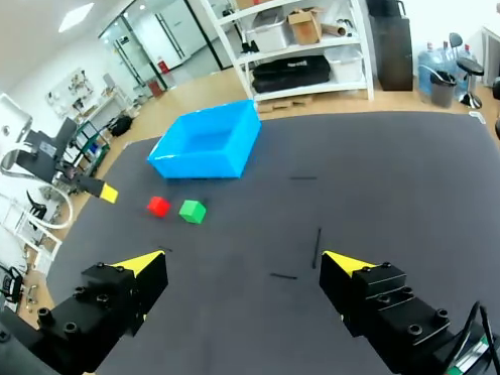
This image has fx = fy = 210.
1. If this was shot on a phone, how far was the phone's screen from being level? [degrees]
44°.
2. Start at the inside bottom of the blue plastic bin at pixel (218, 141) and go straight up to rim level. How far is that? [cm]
7.1 centimetres.
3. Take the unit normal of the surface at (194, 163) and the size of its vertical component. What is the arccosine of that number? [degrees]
89°.
